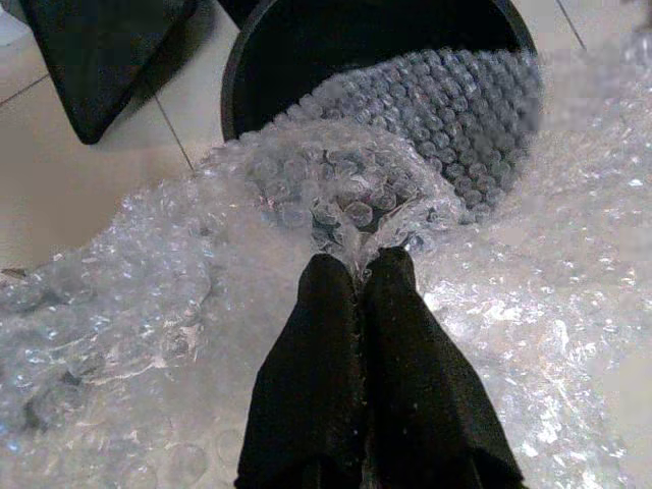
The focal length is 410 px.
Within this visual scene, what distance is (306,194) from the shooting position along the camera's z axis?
0.13 metres

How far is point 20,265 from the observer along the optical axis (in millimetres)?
610

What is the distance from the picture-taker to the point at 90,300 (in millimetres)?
116

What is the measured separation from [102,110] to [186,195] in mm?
509

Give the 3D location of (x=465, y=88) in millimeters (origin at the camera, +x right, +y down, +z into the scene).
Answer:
(54, -60, 161)

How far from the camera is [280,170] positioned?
0.13 metres

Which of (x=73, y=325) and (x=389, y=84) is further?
(x=389, y=84)

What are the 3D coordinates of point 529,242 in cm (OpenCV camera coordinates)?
(6.6, 0.1, 13.4)

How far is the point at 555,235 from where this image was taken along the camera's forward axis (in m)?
0.13

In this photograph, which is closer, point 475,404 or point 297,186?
point 475,404

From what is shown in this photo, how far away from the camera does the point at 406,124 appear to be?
156mm

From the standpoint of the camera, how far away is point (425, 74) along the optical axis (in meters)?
0.16

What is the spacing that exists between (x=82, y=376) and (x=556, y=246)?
0.15 m

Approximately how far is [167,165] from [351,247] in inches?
21.07

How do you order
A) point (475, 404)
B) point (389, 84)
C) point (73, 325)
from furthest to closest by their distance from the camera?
1. point (389, 84)
2. point (73, 325)
3. point (475, 404)

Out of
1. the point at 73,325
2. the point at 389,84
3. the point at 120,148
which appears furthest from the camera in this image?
the point at 120,148

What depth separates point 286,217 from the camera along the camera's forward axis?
0.419 feet

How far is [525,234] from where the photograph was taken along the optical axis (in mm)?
135

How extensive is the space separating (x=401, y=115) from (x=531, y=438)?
0.377 ft

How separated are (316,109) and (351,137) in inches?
0.92

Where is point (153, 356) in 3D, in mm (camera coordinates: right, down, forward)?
(-48, 33, 115)

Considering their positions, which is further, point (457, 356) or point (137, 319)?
point (137, 319)

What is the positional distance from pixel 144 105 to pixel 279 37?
33.5 centimetres
